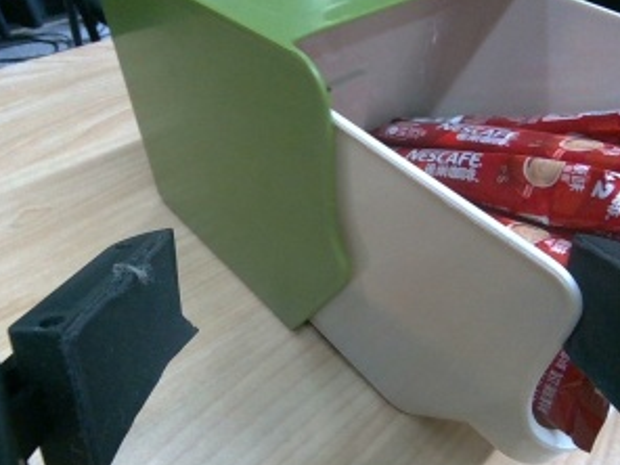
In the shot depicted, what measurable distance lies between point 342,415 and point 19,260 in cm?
17.9

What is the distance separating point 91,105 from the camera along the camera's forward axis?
33.8 centimetres

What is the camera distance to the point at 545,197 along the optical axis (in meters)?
0.154

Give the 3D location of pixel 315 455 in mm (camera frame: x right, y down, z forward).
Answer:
(2, 83, 168)

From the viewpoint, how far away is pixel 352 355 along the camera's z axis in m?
0.182

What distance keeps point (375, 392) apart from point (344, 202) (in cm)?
9.4

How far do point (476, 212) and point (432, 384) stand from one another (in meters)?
0.077

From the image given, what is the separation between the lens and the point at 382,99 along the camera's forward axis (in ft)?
0.715

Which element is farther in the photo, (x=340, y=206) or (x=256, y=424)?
(x=256, y=424)

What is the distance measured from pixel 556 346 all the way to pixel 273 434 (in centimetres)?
11.9

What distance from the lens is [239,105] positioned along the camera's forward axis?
14.1 centimetres

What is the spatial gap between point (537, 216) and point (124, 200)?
0.217 meters

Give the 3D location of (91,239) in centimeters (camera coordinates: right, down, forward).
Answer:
(-11.5, 0.4, 24.4)

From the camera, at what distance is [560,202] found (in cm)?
15.0

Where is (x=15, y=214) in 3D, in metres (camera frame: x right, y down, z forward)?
(-0.163, -0.010, 0.257)

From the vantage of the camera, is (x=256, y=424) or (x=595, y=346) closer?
(x=595, y=346)

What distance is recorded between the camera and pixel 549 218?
15.4 centimetres

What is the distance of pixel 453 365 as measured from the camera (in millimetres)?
122

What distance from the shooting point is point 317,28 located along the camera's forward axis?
0.119 m

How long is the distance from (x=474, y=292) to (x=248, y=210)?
0.328 feet

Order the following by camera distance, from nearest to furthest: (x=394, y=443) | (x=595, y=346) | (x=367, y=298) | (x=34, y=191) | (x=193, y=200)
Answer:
1. (x=595, y=346)
2. (x=367, y=298)
3. (x=394, y=443)
4. (x=193, y=200)
5. (x=34, y=191)

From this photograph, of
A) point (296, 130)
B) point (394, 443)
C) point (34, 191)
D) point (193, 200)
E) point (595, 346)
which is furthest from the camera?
point (34, 191)

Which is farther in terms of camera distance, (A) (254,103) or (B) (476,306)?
(A) (254,103)
